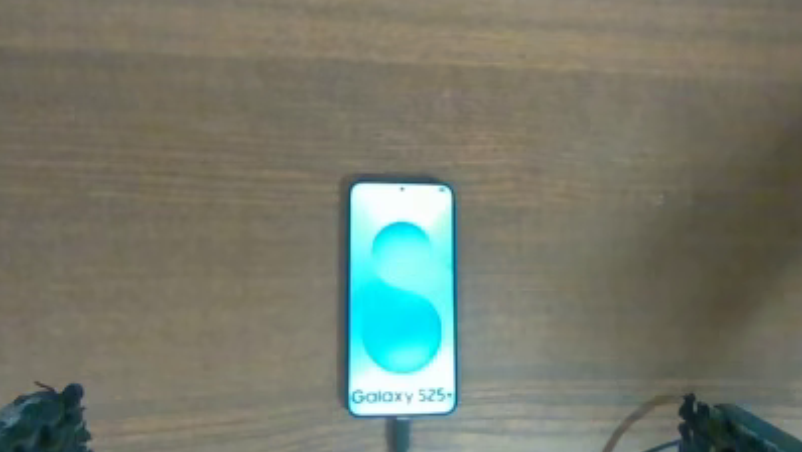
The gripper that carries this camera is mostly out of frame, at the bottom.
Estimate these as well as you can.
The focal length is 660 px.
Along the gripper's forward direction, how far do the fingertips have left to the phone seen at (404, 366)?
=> 0.276 m.
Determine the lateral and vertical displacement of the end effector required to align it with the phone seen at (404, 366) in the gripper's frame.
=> Right: 0.004 m, down: 0.219 m.
